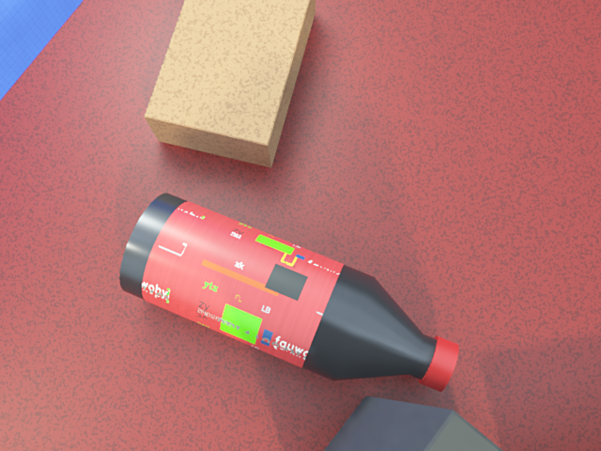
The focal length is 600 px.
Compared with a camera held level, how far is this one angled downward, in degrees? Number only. 75
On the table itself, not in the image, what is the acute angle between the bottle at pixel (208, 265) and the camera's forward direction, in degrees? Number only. 66
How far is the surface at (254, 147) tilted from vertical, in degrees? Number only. 1
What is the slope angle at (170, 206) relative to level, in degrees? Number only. 43
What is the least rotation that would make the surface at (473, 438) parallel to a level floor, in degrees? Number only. 1
